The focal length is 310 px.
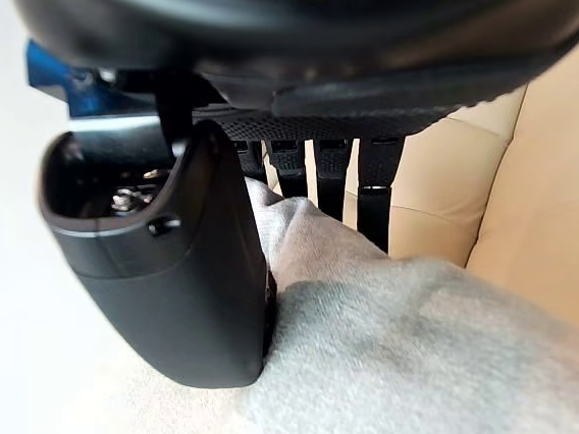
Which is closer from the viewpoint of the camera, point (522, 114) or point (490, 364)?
point (490, 364)

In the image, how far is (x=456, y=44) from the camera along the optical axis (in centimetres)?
4.6

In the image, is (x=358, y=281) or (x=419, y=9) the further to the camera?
(x=358, y=281)

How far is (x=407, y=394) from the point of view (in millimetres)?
72

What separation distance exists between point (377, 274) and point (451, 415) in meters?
0.036

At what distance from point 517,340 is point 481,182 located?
43.1 centimetres

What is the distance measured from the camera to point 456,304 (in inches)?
3.17

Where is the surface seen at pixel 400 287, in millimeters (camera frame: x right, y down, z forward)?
(31, 20, 85)

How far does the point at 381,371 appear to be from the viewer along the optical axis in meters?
0.076

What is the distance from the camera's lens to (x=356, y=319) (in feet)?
0.272

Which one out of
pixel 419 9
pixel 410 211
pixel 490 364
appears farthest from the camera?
pixel 410 211

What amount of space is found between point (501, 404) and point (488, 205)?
42.8 cm

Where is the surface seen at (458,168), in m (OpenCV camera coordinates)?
(0.247, -0.071, 0.444)

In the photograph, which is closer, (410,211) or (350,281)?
(350,281)

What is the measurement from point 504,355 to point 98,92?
100mm

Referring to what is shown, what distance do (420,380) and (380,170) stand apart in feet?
0.235

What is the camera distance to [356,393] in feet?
0.243

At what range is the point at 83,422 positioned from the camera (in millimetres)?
96

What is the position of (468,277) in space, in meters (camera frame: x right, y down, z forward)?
(0.051, 0.017, 0.087)

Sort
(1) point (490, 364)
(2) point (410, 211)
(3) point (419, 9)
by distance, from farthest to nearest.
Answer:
(2) point (410, 211), (1) point (490, 364), (3) point (419, 9)

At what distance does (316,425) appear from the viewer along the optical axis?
0.241 ft

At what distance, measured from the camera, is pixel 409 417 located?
0.069 m

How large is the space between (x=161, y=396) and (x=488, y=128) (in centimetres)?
53.6
